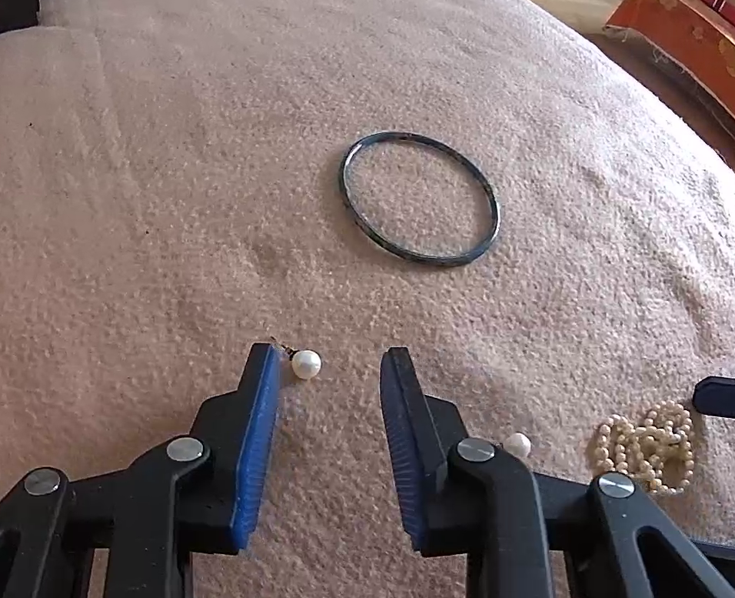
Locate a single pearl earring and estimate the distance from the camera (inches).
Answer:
column 307, row 366, 5.4 inches
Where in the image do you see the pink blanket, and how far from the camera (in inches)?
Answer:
column 140, row 185, 6.4 inches
